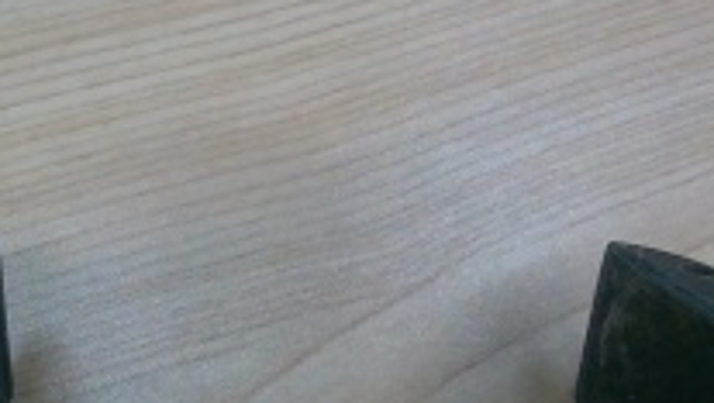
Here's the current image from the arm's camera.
Assess if the spot at pixel (626, 335) is at a larger distance from the camera than the spot at pixel (622, 36).
A) Yes
B) No
Answer: B
Give me the depth of the spot at pixel (263, 53).
A) 13.1 centimetres
B) 60.4 centimetres
C) 28.1 centimetres
Answer: A
I'd like to know the distance between the spot at pixel (622, 36) and the spot at pixel (263, 53).
A) 13.6 centimetres
B) 3.1 centimetres
C) 6.4 centimetres
D) 28.6 centimetres
Answer: C
In the actual world, the spot at pixel (615, 294) is how far from the spot at pixel (677, 136)?
A) 14.8 centimetres
B) 5.8 centimetres
C) 3.6 centimetres
D) 9.3 centimetres
Answer: B
From where the camera sits, does the spot at pixel (677, 136) lie nearer than the spot at pixel (615, 294)?
A) No
B) Yes
Answer: A
